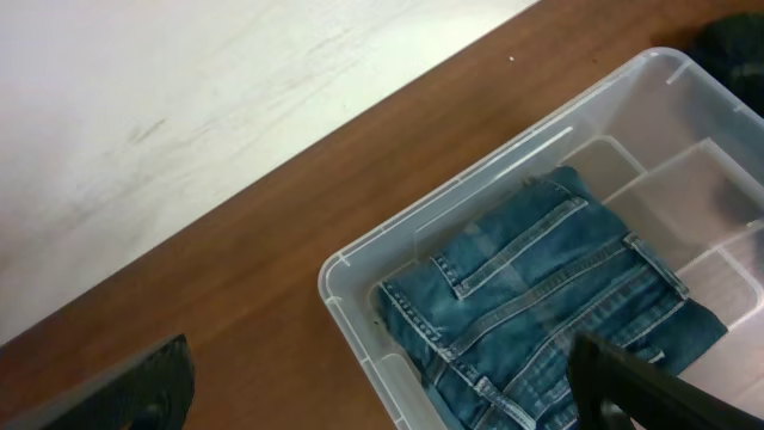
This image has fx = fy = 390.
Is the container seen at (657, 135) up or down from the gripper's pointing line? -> down
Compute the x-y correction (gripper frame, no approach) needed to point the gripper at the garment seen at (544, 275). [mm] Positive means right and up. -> [+144, -126]
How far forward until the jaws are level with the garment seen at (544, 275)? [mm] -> 214
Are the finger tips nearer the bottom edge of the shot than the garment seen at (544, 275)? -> yes
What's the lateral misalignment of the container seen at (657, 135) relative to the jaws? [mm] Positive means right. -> +292
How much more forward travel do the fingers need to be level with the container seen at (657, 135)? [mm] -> 333
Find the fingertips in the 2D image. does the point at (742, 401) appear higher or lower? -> lower
